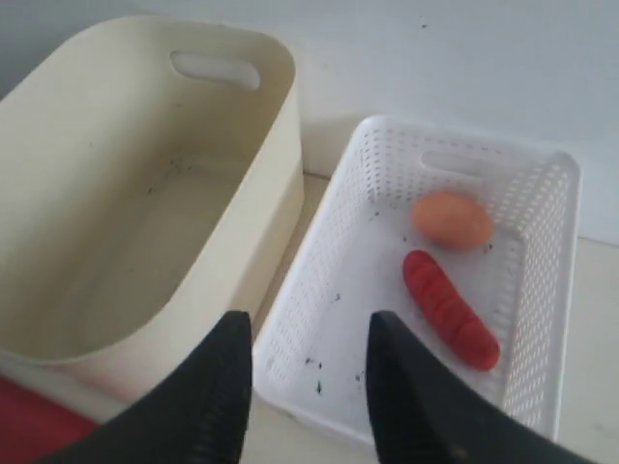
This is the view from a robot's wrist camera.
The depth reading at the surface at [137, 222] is 41.5cm.
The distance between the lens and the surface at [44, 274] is 35.7cm.
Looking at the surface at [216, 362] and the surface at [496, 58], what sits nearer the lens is the surface at [216, 362].
